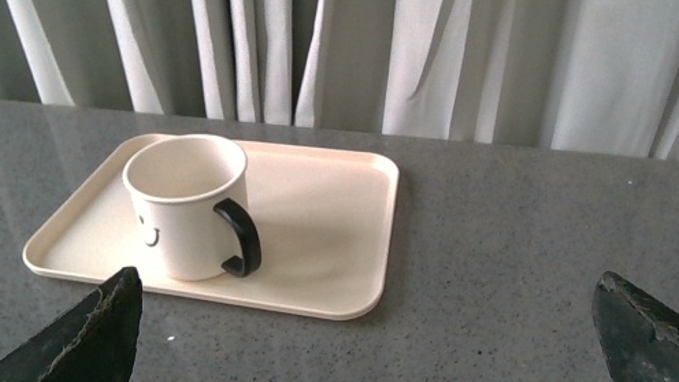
[request] To line up with the gripper, should the mug travel right or left across the picture? Format: JSON
[reply] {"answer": "right"}
[request] i want the tray at (321, 201) where the mug at (184, 181) is. how far left/right, up/down and forward/back in camera terms? Answer in centimeters. A rough figure will do. Positive means right and up and forward. Format: JSON
[reply] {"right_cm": -12, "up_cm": 2, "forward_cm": -6}
